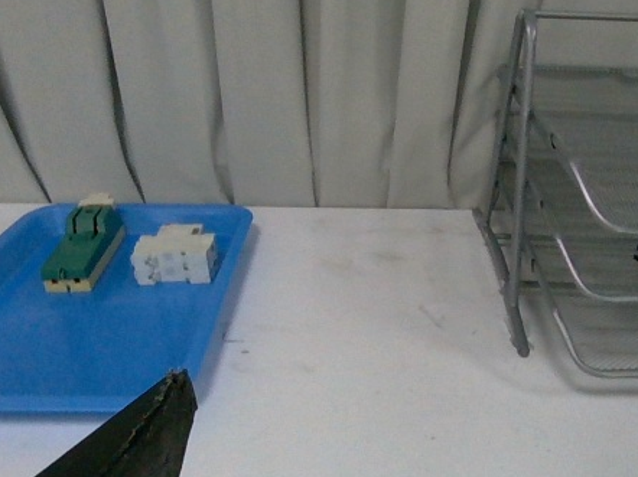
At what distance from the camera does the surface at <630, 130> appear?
~0.641 m
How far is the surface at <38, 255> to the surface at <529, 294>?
~0.536 m
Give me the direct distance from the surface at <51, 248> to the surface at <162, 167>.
~0.156 m
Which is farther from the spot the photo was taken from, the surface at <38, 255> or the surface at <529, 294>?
The surface at <38, 255>
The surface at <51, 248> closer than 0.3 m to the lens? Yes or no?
No
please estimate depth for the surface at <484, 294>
~0.568 m
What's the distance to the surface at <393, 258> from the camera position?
~0.636 m
